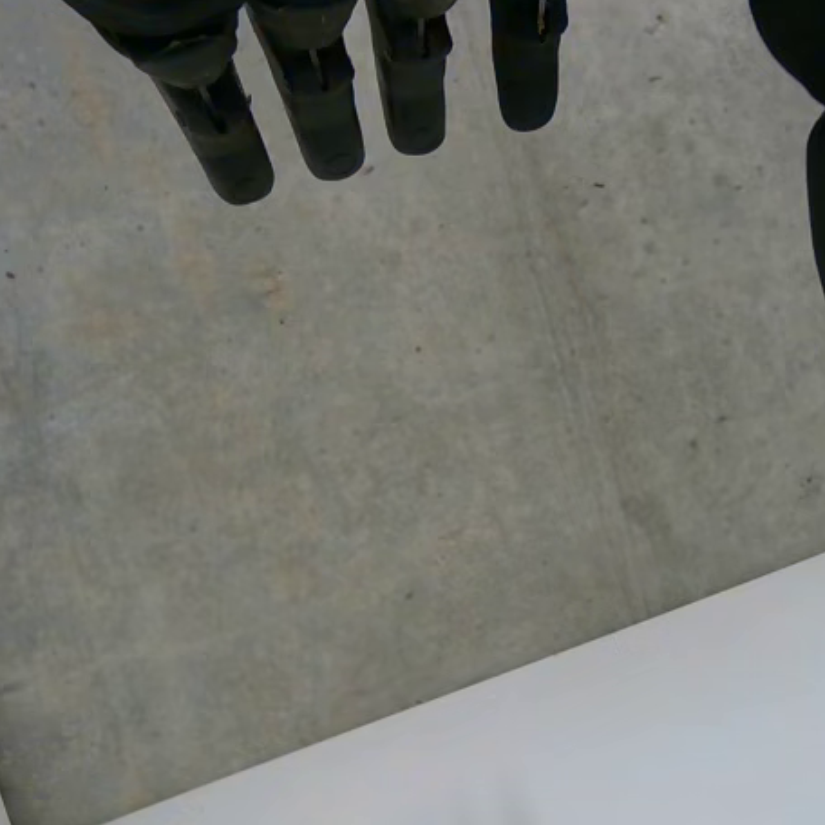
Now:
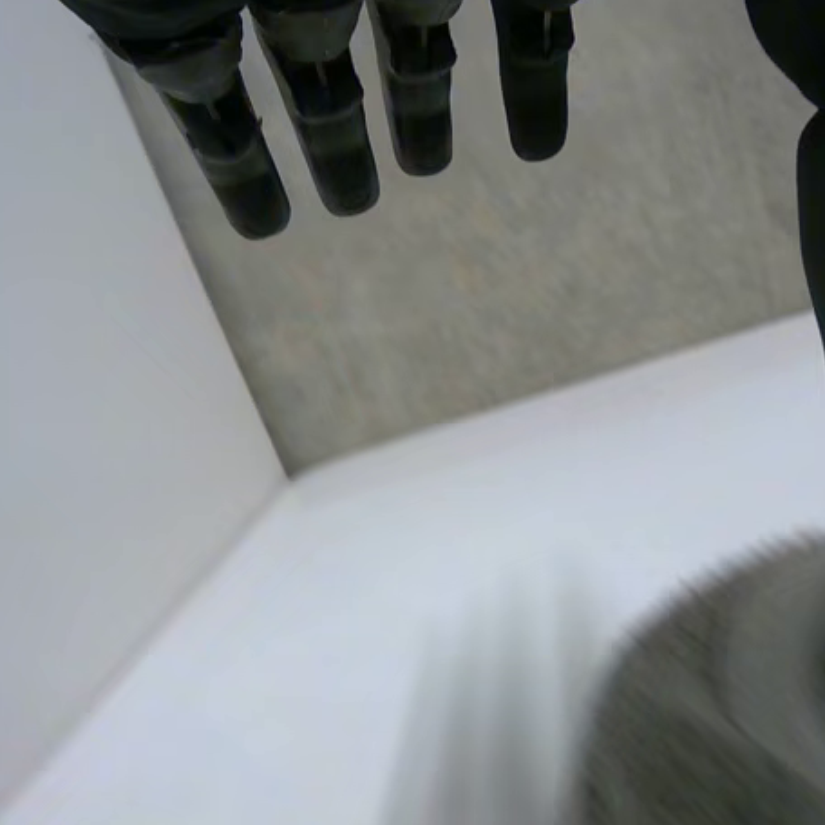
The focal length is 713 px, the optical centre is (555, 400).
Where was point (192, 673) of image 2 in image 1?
out of view
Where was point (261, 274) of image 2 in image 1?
[24, 589]
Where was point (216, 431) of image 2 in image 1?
out of view
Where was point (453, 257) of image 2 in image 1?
[272, 564]
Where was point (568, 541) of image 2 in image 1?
out of view
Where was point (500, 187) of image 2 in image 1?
[331, 485]
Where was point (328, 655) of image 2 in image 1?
out of view
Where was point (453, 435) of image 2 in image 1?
[258, 789]
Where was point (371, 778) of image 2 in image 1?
out of view
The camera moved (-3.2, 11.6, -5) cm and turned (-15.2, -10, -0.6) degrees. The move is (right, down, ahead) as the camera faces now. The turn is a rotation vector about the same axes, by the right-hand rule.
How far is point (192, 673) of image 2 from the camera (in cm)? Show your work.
In image 1: out of view, so can't triangulate
Depth by eye ≈ 41.8 cm
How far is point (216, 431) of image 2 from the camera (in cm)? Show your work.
In image 1: out of view, so can't triangulate
Depth by eye ≈ 66.2 cm
